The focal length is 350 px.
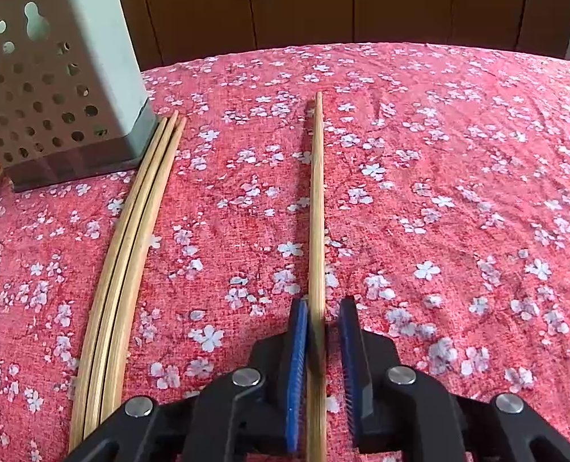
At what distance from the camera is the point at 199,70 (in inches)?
11.13

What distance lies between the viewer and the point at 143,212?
171mm

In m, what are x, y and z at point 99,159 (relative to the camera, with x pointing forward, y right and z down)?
(0.200, -0.120, -0.044)

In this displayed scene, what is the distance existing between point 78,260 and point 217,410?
136 millimetres

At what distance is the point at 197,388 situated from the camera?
118mm

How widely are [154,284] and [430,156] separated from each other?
0.159 m

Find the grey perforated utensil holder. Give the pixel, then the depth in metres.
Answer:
(45,80), 0.150 metres

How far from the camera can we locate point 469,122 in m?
0.202

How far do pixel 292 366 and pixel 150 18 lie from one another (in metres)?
1.373

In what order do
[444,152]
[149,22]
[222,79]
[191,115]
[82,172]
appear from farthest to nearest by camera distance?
[149,22], [222,79], [191,115], [82,172], [444,152]

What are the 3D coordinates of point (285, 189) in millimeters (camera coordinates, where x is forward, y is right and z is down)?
(177, 0, -21)

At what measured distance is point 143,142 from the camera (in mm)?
207

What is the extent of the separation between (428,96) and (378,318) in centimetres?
17.7

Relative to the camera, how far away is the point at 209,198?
0.180 meters

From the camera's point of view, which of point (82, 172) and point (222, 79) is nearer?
point (82, 172)

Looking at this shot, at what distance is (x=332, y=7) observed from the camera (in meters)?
1.104

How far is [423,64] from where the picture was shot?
26.1 centimetres

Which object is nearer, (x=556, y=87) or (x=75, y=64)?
(x=75, y=64)
